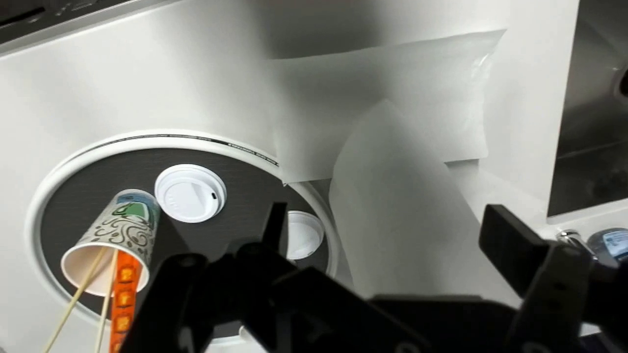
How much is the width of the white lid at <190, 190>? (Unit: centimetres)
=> 8.9 cm
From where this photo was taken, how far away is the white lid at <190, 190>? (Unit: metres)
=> 0.467 m
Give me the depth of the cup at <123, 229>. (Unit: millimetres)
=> 408 mm
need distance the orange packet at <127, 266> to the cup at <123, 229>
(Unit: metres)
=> 0.047 m
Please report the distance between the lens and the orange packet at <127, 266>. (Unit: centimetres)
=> 42.1 cm
